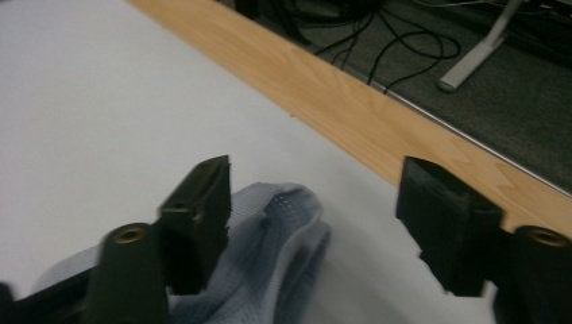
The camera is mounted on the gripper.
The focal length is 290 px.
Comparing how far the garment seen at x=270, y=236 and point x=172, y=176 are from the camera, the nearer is the garment seen at x=270, y=236.
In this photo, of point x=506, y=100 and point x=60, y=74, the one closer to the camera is point x=60, y=74.
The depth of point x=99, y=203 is 21.0 cm.
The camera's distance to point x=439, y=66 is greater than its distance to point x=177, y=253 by 123.0 cm.
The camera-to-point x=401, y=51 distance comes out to 136.2 cm.
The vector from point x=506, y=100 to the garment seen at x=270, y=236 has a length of 138.5 cm.
